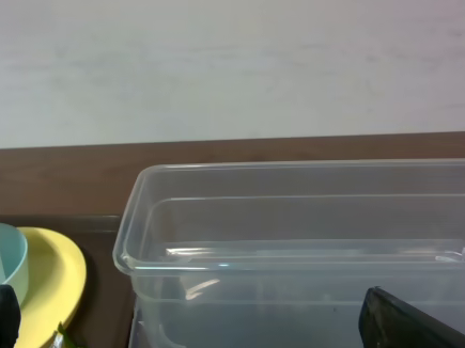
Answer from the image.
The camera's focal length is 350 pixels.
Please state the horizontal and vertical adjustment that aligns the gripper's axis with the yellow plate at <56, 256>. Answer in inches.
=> Left: 5.2 inches, down: 5.3 inches.
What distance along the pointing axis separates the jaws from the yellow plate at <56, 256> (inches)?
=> Approx. 8.5 inches.
